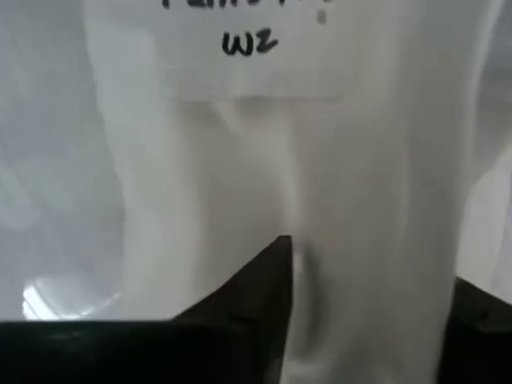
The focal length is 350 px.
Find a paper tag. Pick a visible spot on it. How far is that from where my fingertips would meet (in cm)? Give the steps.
Where the fingertips would meet: pixel (339, 252), depth ≈ 10.9 cm
Paper tag: pixel (244, 48), depth ≈ 12.8 cm
Forward = object depth - fingertip depth = 12.8 - 10.9 = 1.9 cm
Right of the fingertips ≈ -3.3 cm
Down from the fingertips ≈ -7.2 cm
Distance = √(forward² + right² + down²) = √(1.9² + (-3.3)² + (-7.2)²) = 8.1 cm
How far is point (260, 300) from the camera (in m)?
0.065
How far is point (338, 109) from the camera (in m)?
0.130
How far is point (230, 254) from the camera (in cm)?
14.2
